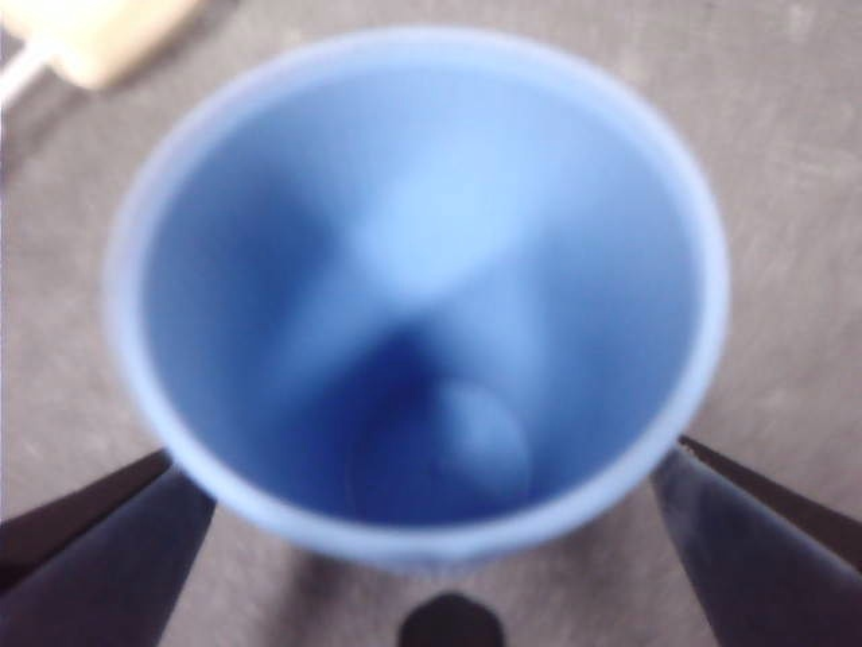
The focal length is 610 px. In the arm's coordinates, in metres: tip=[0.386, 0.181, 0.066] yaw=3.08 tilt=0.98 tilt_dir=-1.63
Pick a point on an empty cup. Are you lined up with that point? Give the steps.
Empty cup: pixel (418, 270)
Spot straight below the gripper: (438, 495)
Gap right in the picture ≈ -0.006 m
Gap up in the picture ≈ 0.034 m
Picture right, in the arm's axes = (cos(yaw), sin(yaw)) = (cos(3.08), sin(3.08)) = (-0.998, 0.062)
Picture up, in the arm's axes = (-sin(yaw), cos(yaw)) = (-0.062, -0.998)
Move = gap right × picture right + gap up × picture up = -0.006 × (-0.998, 0.062) + 0.034 × (-0.062, -0.998) = (0.004, -0.034) m
New position = tip + move = (0.386, 0.181) + (0.004, -0.034) = (0.390, 0.147) m
Distance to move = √(0.004² + (-0.034)²) = 0.034 m
Lined up (within 0.02 m)? 0.034 ≥ 0.02, so no
